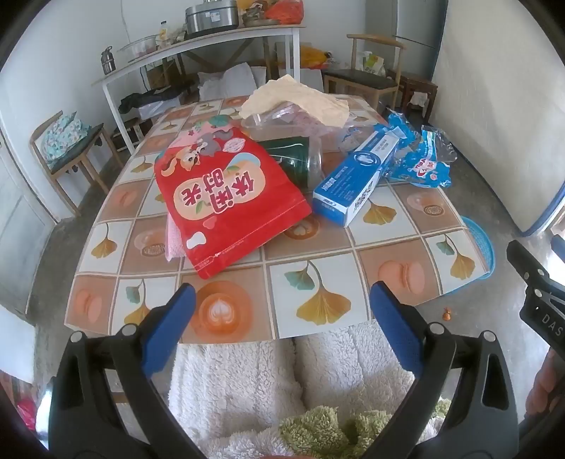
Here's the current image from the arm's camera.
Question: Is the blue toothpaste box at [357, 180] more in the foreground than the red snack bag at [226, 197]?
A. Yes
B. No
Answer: B. No

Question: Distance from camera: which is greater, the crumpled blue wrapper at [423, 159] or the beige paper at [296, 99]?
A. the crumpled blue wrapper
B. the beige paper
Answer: A. the crumpled blue wrapper

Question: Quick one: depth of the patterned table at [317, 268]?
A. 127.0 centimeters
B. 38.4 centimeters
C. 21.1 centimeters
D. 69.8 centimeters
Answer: C. 21.1 centimeters

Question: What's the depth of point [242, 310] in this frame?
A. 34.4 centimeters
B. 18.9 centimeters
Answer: B. 18.9 centimeters

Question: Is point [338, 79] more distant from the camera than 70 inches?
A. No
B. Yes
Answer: A. No

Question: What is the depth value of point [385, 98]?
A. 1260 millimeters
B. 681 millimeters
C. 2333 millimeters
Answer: A. 1260 millimeters

